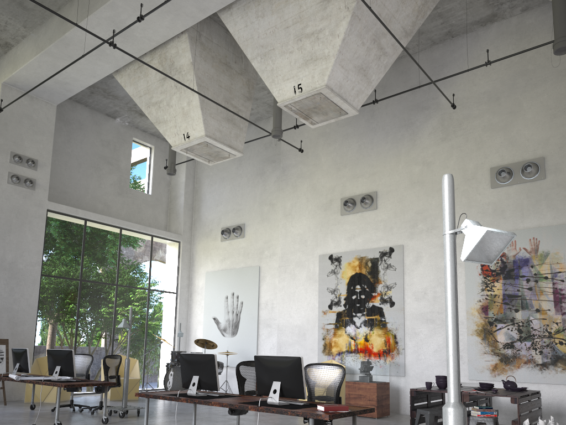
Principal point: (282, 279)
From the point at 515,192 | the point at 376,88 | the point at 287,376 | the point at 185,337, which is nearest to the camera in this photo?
the point at 287,376

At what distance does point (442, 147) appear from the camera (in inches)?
435

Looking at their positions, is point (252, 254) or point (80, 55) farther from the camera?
point (252, 254)

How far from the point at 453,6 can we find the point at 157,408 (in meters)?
10.7

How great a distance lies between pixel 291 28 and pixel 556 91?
17.9 feet

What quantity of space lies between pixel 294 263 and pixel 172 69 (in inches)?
222

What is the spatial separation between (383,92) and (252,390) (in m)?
8.68

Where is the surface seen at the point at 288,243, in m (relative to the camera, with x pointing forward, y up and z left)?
(13.48, 1.01, -0.15)

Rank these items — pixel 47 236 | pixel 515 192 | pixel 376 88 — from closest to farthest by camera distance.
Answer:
pixel 515 192
pixel 376 88
pixel 47 236

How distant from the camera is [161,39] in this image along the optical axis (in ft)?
33.8

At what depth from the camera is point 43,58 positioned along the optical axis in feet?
36.4

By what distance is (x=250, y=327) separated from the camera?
1450cm

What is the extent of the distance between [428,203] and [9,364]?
421 inches

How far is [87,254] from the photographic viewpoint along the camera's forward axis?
33415 mm

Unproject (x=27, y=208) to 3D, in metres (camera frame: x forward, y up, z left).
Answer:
(12.39, 1.82, 6.53)

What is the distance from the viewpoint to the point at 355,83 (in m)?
8.97

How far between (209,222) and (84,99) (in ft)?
17.0

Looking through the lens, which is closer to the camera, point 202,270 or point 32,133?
point 32,133

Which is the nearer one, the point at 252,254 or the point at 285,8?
the point at 285,8

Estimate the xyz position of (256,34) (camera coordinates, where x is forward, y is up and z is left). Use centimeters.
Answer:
(921, 465, 51)

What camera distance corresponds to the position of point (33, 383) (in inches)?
331

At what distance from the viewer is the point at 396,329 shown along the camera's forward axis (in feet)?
36.6

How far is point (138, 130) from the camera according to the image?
16.2 meters
